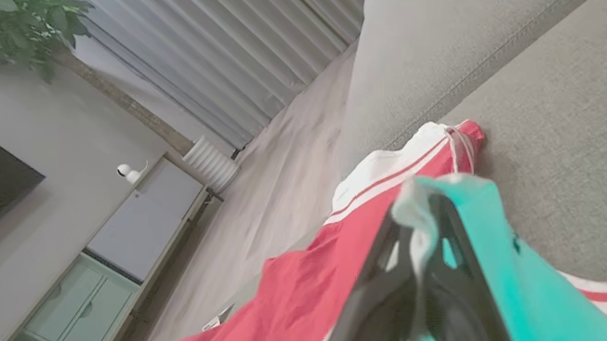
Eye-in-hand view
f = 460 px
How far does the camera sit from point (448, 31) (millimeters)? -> about 599 millimeters
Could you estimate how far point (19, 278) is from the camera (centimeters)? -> about 246.0 centimeters
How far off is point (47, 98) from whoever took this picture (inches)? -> about 129.3 inches
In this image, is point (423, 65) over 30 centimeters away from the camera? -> yes
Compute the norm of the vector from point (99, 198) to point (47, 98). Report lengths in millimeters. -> about 773 millimeters
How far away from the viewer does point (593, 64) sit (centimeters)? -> about 25.0 centimeters
